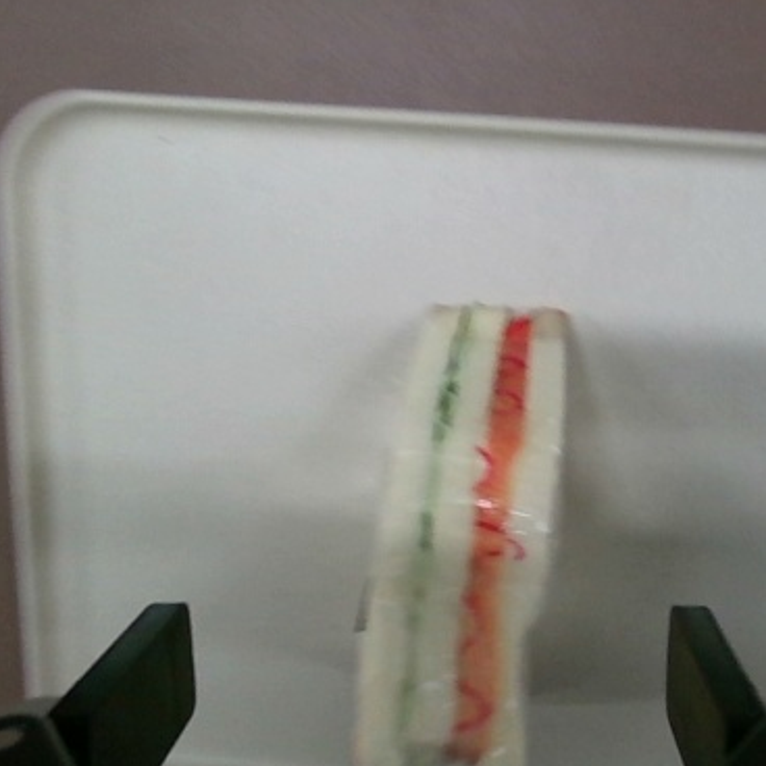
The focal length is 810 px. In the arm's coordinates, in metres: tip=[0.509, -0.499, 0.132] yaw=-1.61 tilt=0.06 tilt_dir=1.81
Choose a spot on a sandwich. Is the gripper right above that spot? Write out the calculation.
Sandwich: at (461, 535)
Going straight down, the gripper lands at: (467, 497)
Gap right in the image ≈ -0.001 m
Gap up in the image ≈ -0.009 m
Image right, in the arm's axes = (cos(yaw), sin(yaw)) = (cos(-1.61), sin(-1.61)) = (-0.039, -0.999)
Image up, in the arm's axes = (-sin(yaw), cos(yaw)) = (0.999, -0.039)
Move = gap right × image right + gap up × image up = -0.001 × (-0.039, -0.999) + (-0.009) × (0.999, -0.039) = (-0.009, 0.001) m
Target = tip + move = (0.509, -0.499) + (-0.009, 0.001) = (0.500, -0.498) m
Distance to move = √((-0.009)² + 0.001²) = 0.009 m
Lined up (within 0.02 m)? 0.009 < 0.02, so yes
